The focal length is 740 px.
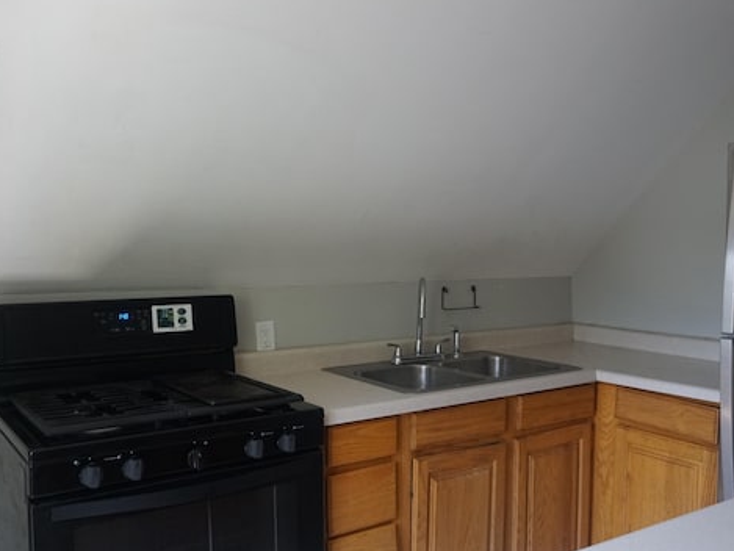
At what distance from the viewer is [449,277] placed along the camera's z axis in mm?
2993

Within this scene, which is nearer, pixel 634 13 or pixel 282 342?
pixel 634 13

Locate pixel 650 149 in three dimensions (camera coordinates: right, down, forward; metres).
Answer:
(1.09, -0.48, 2.85)

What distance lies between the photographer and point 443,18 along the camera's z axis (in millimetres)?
1878

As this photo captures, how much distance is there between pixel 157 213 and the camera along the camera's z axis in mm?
2081

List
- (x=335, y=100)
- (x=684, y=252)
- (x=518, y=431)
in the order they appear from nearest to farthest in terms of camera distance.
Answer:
(x=335, y=100) < (x=518, y=431) < (x=684, y=252)

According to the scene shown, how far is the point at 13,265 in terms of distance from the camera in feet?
6.65

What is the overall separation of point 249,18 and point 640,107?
1550 millimetres

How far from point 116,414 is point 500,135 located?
1436 mm

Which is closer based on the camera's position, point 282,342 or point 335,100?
point 335,100

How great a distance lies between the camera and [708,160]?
2818mm

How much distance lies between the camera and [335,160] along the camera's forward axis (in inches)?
86.3

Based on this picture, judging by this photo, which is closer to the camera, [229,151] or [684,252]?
[229,151]

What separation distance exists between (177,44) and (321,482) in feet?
3.69

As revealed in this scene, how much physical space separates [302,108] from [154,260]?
683 mm

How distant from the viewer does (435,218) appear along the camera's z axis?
2.64 m

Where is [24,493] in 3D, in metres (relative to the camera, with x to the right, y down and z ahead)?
(-0.74, 0.47, 1.58)

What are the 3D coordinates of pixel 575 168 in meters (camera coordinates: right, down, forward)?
(0.77, -0.39, 2.74)

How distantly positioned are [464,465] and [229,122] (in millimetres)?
1241

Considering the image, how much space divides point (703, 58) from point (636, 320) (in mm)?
1087

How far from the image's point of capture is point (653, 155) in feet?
9.48

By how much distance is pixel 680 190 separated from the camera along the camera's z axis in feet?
9.54

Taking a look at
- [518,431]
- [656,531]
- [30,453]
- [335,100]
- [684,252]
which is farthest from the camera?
[684,252]
